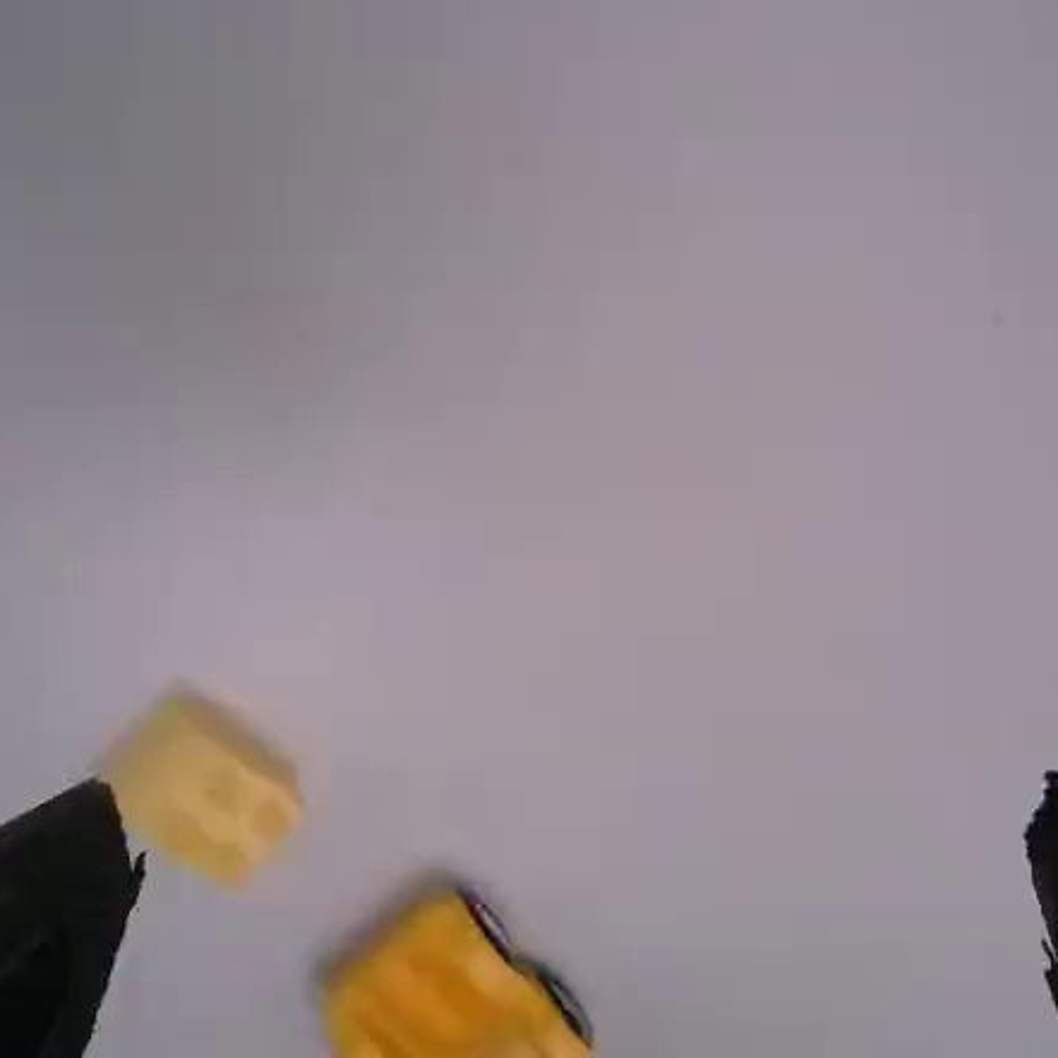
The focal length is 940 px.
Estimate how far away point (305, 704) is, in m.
0.278
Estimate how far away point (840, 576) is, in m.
0.351
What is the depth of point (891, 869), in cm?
40.1
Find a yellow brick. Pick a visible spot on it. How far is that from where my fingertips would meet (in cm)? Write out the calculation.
Where the fingertips would meet: pixel (586, 831), depth ≈ 9.5 cm
Yellow brick: pixel (207, 792), depth ≈ 25.4 cm
Forward = object depth - fingertip depth = 25.4 - 9.5 = 15.9 cm
Right of the fingertips ≈ -10.3 cm
Down from the fingertips ≈ 4.8 cm
Distance = sqrt(forward^2 + right^2 + down^2) = sqrt(15.9^2 + (-10.3)^2 + 4.8^2) = 19.5 cm
